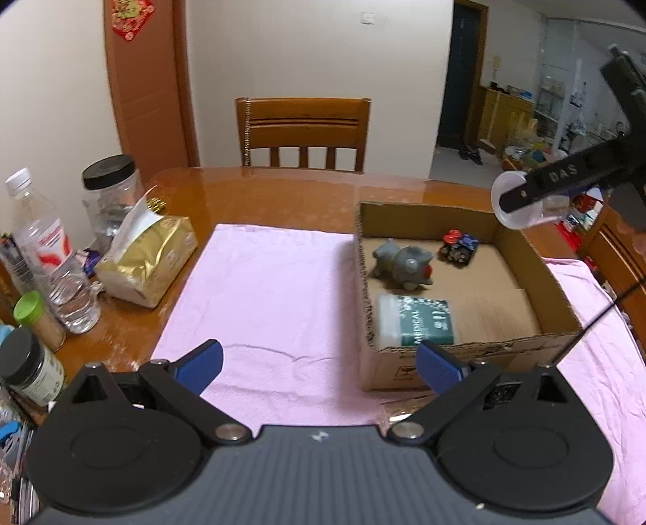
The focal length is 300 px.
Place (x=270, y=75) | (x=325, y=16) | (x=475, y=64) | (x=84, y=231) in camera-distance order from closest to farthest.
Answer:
(x=84, y=231) < (x=325, y=16) < (x=270, y=75) < (x=475, y=64)

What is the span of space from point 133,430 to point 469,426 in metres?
0.08

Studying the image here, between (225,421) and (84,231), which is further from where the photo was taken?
(84,231)

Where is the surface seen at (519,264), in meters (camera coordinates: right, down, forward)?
(0.286, 0.001, 0.373)

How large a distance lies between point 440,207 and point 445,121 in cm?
362.9

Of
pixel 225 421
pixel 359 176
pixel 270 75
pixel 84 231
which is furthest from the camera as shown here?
pixel 270 75

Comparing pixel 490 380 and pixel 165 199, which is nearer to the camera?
pixel 490 380

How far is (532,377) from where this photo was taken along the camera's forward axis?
0.08 m

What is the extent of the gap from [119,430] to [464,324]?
34.5 centimetres

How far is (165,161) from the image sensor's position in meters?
1.68

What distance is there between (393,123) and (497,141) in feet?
6.91

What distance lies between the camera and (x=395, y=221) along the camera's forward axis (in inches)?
16.77

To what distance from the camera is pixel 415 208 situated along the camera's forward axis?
0.41m

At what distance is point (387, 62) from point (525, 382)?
80.76 inches

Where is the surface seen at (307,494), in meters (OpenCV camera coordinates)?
(-0.003, 0.040, 0.041)

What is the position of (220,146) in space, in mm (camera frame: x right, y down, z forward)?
(-771, -880, 2069)

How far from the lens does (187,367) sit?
0.10 metres

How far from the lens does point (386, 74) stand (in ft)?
5.43

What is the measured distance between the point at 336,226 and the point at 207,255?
0.20m

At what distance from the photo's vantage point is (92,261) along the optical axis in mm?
369

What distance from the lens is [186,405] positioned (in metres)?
0.07

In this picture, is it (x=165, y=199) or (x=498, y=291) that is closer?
(x=498, y=291)

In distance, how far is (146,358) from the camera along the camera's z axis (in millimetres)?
283
